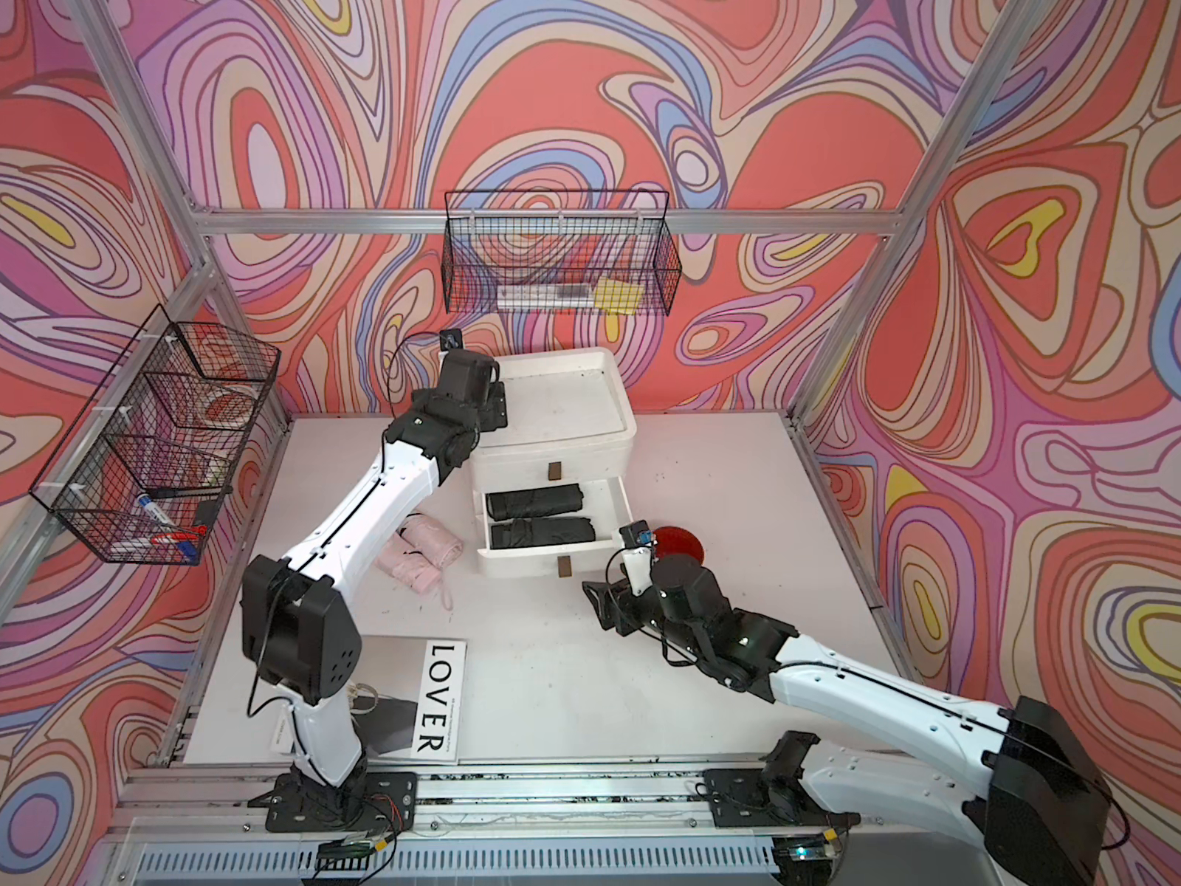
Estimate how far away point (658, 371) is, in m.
1.185
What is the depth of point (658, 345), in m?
1.143
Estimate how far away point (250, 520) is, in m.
1.108
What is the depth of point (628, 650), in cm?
90.0
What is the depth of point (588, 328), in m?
1.107
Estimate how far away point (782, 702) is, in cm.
56.3
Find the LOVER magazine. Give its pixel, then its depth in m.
(409, 698), 0.802 m
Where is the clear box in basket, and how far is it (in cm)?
(550, 296), 82.8 cm
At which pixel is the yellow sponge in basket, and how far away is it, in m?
(623, 295), 0.926 m
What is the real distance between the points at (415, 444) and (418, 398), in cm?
21.0
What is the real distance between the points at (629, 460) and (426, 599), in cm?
42.7
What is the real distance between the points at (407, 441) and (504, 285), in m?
0.553
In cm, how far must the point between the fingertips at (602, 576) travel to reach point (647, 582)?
10.4
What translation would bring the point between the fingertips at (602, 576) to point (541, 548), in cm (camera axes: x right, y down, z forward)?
-9.0, -3.7, 3.7
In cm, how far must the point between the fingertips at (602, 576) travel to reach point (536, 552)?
10.7
